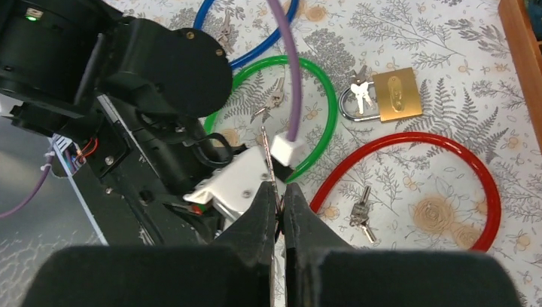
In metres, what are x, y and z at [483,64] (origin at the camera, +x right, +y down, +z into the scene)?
(0.266, -0.111, 0.391)

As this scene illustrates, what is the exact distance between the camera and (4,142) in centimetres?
65.2

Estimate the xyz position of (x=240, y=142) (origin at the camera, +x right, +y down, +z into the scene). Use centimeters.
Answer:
(-4.4, -1.7, 47.5)

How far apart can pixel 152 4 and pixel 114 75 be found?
50.3 cm

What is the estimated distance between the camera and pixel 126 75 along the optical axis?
0.20 metres

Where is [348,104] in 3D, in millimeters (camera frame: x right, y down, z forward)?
(106, -66, 436)

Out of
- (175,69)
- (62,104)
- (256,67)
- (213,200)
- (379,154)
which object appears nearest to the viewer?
(175,69)

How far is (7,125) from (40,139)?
0.353 ft

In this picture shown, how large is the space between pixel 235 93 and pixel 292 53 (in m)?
0.30

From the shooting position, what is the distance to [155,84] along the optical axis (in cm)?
19.5

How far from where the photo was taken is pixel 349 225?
0.39 m

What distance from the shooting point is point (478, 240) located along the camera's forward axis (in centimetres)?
33.8

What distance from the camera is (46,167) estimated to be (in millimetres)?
582

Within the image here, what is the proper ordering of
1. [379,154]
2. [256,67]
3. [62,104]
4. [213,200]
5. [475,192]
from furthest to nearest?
[256,67] > [379,154] > [475,192] > [213,200] > [62,104]

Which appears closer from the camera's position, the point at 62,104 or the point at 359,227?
the point at 62,104

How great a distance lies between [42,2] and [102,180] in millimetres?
377

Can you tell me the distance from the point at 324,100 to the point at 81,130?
39.4cm

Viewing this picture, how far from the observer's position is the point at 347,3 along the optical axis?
1.580 ft

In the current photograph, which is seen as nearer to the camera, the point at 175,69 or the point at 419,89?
the point at 175,69

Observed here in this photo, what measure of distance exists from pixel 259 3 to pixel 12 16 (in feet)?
1.31

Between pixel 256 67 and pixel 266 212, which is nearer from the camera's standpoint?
pixel 266 212

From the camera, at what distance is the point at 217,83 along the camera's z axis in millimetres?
215

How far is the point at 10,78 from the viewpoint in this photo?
0.21m
